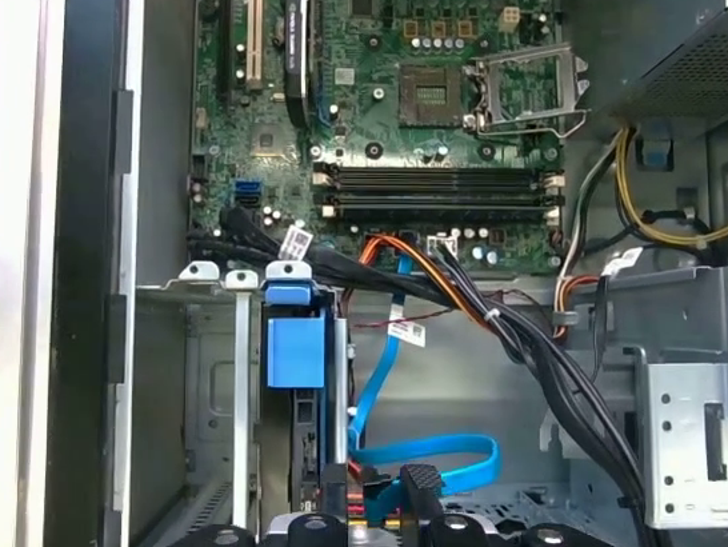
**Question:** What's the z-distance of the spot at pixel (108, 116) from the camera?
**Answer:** roughly 18.6 centimetres

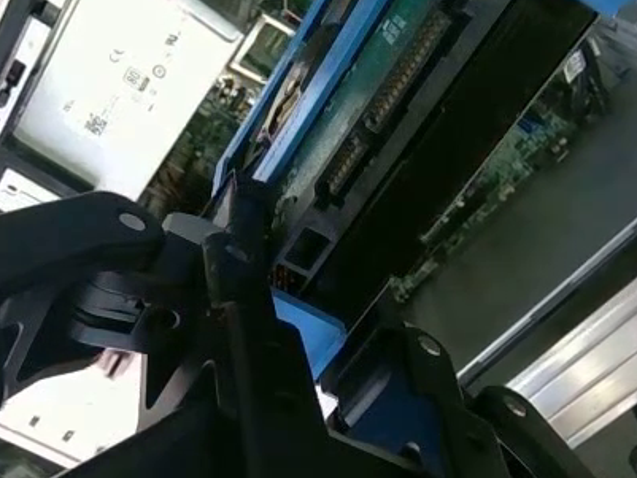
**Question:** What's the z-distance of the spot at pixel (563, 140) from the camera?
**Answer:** roughly 49.2 centimetres

